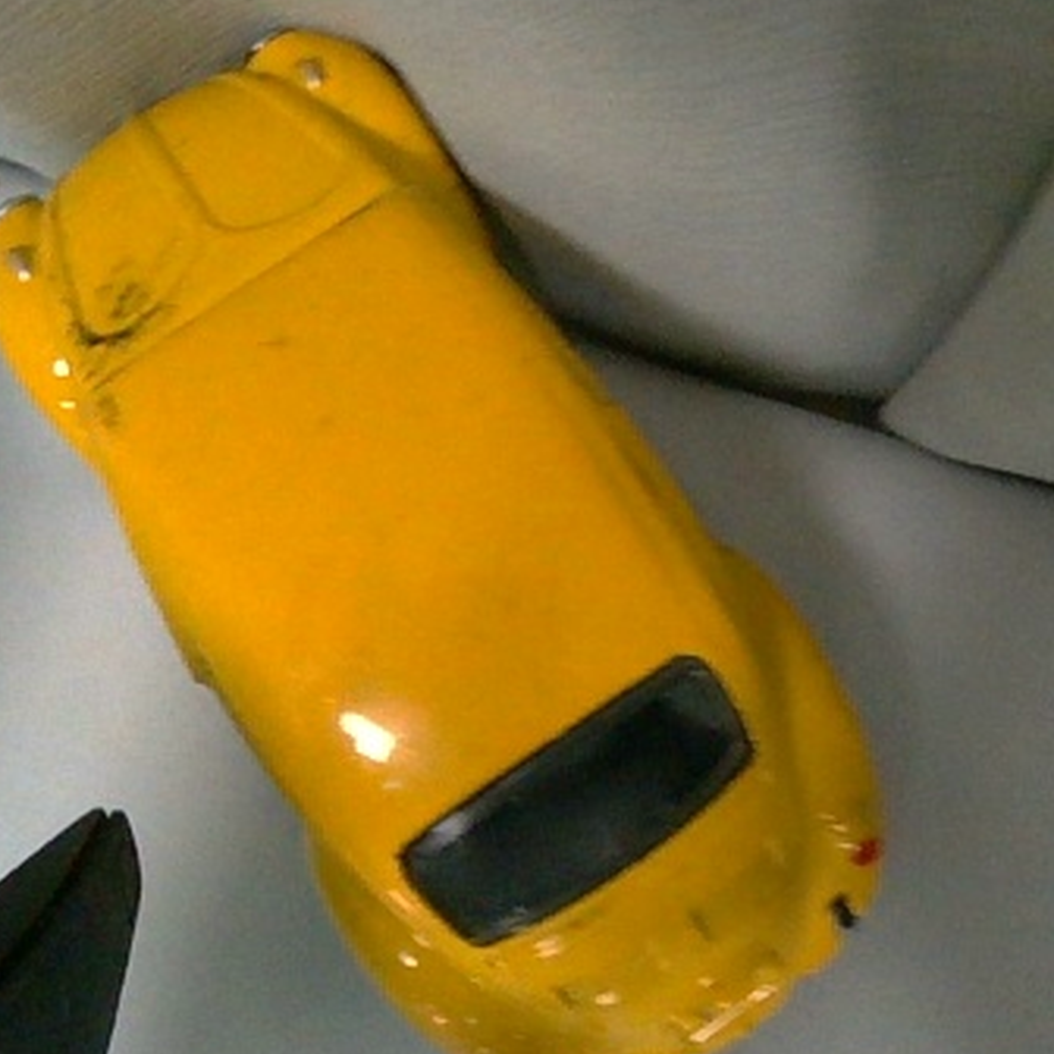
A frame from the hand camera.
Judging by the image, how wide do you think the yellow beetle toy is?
38 millimeters
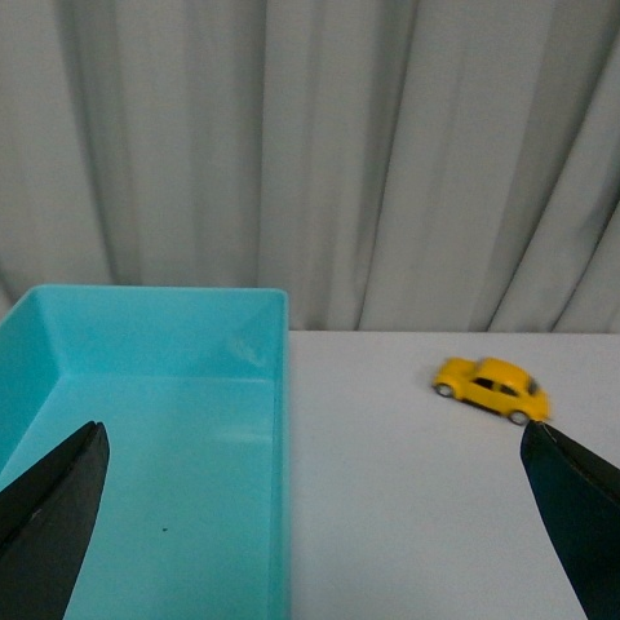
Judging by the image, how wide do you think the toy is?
49 millimeters
